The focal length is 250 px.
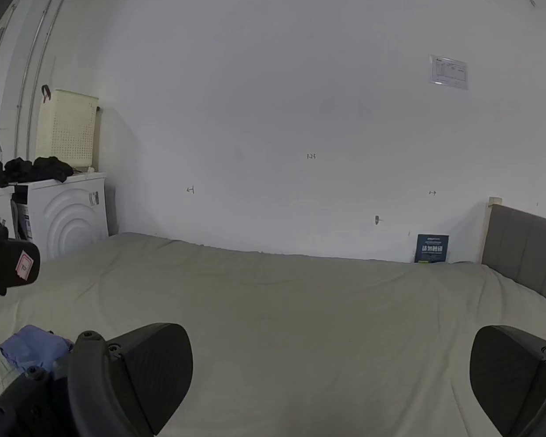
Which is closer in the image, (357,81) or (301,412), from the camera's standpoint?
(301,412)

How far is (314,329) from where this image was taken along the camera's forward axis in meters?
0.615

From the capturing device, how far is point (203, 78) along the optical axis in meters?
1.222

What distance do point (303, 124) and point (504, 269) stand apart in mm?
1157

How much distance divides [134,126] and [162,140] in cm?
27.0

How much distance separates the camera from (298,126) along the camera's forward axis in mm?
1150

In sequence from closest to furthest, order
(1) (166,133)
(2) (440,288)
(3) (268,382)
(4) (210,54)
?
(3) (268,382), (2) (440,288), (4) (210,54), (1) (166,133)

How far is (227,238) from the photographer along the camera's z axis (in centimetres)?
134.8

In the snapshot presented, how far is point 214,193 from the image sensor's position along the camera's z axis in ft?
4.328

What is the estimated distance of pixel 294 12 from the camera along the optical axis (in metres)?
1.035

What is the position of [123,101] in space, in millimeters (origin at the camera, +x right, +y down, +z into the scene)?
(-1029, -730, 1380)

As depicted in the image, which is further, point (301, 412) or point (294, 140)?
point (294, 140)

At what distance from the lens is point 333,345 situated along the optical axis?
54.7 centimetres

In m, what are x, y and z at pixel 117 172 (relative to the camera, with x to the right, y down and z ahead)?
(-1.055, -0.285, 1.477)

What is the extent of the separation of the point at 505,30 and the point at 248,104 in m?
1.587

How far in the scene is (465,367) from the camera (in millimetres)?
381

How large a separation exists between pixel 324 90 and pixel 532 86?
49.79 inches

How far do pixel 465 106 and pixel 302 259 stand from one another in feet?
3.724

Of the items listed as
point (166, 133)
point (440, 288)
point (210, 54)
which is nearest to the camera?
point (440, 288)

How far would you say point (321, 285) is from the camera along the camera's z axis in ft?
2.827

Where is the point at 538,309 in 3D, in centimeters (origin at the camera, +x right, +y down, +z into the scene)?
(80.9, 31.3, 43.5)

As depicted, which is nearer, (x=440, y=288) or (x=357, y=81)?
(x=440, y=288)

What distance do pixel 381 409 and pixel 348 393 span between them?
74 millimetres
